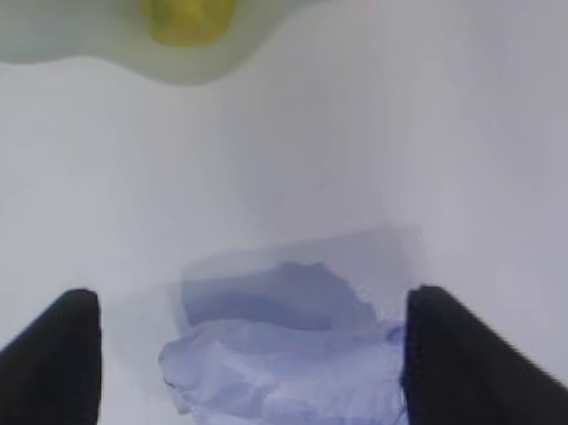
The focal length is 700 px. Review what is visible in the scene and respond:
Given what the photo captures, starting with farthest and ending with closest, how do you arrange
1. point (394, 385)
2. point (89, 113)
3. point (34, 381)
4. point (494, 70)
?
point (494, 70)
point (89, 113)
point (394, 385)
point (34, 381)

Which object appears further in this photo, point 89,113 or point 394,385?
point 89,113

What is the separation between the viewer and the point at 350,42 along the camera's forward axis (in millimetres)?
300

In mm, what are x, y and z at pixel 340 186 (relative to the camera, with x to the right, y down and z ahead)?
(25, -12, 309)

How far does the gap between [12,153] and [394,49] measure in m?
0.168

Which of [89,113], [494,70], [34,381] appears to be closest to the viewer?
[34,381]

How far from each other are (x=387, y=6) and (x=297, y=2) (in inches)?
1.56

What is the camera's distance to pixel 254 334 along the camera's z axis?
27.4 centimetres

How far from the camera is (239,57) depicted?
29.3 cm

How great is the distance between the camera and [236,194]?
11.89 inches

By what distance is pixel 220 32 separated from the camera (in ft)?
0.801

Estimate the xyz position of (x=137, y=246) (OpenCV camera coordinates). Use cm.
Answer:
(-6.2, 1.4, 29.7)

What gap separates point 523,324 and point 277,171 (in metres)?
0.134

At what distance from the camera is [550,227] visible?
0.330m

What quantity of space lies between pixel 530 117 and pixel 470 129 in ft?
0.092

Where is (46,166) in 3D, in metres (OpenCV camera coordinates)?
(-0.098, -0.019, 0.285)

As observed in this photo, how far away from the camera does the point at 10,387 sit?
0.087m

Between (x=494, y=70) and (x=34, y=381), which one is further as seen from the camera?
(x=494, y=70)

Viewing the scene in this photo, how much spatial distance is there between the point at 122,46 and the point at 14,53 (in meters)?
0.043

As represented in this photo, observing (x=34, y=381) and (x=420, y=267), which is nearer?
(x=34, y=381)

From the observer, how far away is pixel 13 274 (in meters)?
0.290

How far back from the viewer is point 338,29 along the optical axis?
0.980ft
